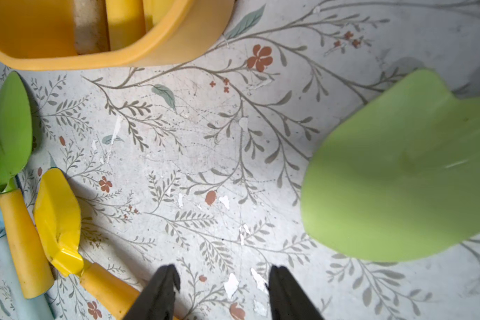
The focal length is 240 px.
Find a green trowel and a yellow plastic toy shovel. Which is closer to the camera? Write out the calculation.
Green trowel: at (415, 178), depth ≈ 12.0 cm
Yellow plastic toy shovel: at (58, 210), depth ≈ 20.2 cm
Compare the depths: 12.0 < 20.2
Closer to the camera: green trowel
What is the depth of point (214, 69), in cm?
16.1
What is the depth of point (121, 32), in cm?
15.3
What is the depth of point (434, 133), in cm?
11.4
